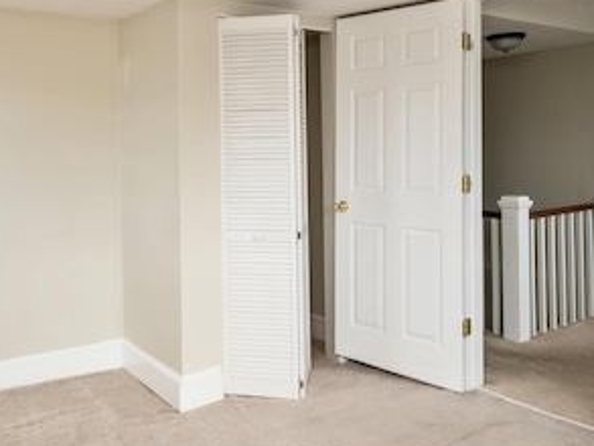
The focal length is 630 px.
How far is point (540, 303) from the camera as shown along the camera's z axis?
4.51 metres

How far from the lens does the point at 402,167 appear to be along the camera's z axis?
341cm

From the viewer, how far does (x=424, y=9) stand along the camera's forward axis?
3.21m

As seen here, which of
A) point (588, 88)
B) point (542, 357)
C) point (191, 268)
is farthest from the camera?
point (588, 88)

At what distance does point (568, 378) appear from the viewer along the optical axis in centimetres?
363

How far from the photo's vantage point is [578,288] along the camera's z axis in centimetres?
486

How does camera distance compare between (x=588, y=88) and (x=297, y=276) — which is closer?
(x=297, y=276)

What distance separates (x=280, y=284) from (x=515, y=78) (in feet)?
11.4

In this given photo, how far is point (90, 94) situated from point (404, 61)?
1.77 metres

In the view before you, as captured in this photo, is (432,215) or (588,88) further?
(588,88)

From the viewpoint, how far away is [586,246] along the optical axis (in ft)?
16.2

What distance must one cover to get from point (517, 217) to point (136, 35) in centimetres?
269

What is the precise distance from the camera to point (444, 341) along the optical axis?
133 inches

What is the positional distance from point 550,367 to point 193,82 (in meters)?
2.58

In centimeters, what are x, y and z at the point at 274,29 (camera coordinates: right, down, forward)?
(-12, -99, 310)

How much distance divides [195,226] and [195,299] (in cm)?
37

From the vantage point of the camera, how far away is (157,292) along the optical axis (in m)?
3.33

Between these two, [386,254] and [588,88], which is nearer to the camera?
[386,254]

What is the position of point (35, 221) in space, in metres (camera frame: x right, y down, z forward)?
(-1.45, -0.01, 3.38)

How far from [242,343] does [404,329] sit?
0.90 meters

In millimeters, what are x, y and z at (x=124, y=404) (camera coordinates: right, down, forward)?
(-874, 900, 3199)

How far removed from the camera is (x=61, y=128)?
3399 millimetres

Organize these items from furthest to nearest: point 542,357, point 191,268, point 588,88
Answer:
point 588,88
point 542,357
point 191,268
